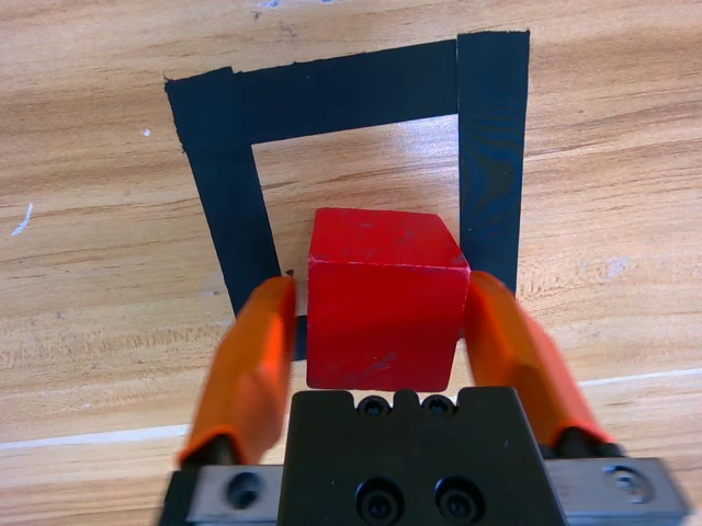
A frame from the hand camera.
Let's figure out how wide the red cube is. (in m) Round it. Digits only.
Answer:
0.04
Let me know the depth of the red cube. (in m) Round it. Digits only.
Answer:
0.11
Between the black-taped rectangle seen at (x=362, y=92) and the red cube seen at (x=384, y=308), how far is it in m? Round it. Digits only.
Answer:
0.06
